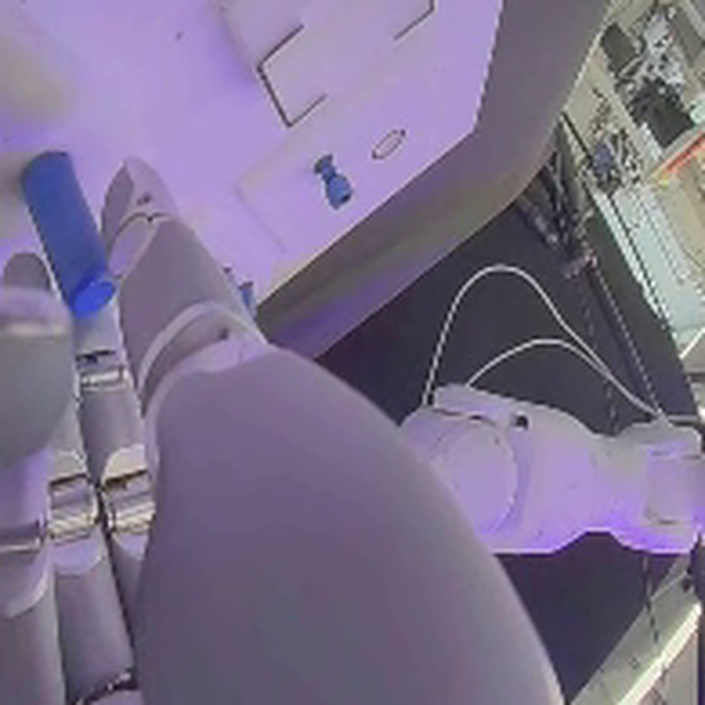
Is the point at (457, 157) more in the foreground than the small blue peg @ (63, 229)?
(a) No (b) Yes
(a) No

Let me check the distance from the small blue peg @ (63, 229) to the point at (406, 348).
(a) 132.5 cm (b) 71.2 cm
(b) 71.2 cm

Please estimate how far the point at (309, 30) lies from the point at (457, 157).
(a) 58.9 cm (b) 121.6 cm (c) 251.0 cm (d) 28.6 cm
(d) 28.6 cm

